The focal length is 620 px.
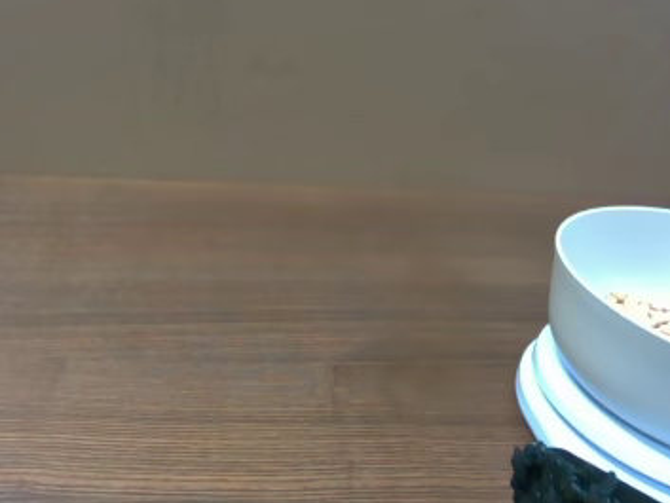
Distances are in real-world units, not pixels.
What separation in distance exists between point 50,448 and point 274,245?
0.844 feet

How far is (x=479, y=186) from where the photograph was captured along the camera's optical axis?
669mm

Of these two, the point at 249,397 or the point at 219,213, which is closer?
the point at 249,397

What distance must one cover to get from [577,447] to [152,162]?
1.450 ft

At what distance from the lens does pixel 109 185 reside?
57.5cm

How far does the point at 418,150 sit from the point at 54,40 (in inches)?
14.25

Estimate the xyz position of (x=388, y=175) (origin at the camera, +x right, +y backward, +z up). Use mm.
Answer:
(51, -644, 77)

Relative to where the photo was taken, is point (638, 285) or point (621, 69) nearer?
point (638, 285)

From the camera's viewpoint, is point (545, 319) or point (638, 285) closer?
point (638, 285)

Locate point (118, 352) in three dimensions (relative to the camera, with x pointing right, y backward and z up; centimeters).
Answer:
(-13.5, -36.8, -6.3)

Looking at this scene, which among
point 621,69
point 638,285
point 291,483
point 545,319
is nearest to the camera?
point 291,483

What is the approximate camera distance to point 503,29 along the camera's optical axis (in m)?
0.592

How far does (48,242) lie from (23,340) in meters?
0.128

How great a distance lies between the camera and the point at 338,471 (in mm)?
316

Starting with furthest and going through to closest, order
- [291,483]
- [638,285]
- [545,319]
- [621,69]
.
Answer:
[621,69], [545,319], [638,285], [291,483]

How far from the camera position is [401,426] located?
1.154ft

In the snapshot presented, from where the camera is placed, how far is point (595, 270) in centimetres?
39.7

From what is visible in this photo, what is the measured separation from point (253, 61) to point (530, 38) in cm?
25.7

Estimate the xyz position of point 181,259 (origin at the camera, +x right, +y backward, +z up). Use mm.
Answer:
(-121, -473, -6)

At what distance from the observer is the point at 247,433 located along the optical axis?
32.8 cm

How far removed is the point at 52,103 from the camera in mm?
545

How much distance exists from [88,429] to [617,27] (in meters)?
0.575

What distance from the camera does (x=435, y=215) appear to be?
0.605 metres
